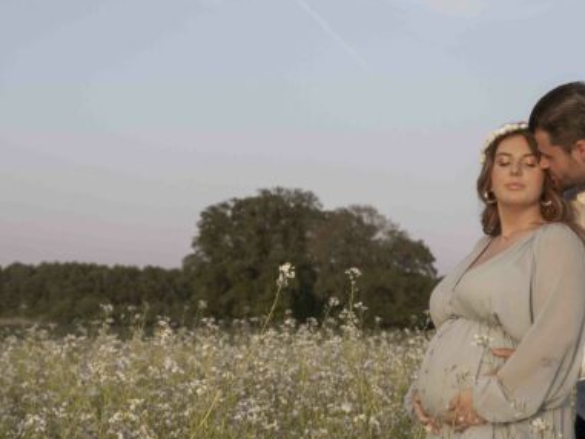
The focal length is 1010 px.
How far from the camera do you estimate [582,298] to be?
4582 millimetres

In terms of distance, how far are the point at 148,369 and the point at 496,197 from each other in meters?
4.13

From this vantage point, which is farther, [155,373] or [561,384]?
[155,373]

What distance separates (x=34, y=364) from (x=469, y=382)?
6.12m

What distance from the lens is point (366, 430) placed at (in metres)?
6.10

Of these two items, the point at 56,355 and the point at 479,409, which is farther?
the point at 56,355

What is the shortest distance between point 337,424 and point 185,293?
106 ft

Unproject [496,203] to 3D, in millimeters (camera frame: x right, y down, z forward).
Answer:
(1092, -86, 5335)

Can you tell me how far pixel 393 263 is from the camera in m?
42.1

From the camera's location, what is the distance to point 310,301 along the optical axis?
34.3 metres

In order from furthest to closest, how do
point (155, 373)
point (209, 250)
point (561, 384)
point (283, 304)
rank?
point (209, 250), point (283, 304), point (155, 373), point (561, 384)

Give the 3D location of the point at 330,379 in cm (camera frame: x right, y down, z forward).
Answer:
(31, 131, 817)

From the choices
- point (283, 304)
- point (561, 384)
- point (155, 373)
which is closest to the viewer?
point (561, 384)

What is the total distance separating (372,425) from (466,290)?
1.42 m

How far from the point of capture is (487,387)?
4575mm

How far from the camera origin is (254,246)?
5200 cm

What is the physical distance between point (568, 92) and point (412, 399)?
5.82ft

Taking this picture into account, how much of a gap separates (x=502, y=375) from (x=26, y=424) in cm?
274

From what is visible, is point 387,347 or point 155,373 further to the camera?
point 387,347

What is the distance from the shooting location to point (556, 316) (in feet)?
14.9

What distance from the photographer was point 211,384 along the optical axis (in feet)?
21.6

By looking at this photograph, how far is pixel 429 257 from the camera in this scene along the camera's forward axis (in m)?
40.2

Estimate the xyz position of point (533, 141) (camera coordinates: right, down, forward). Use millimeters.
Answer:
(1183, -380, 4900)
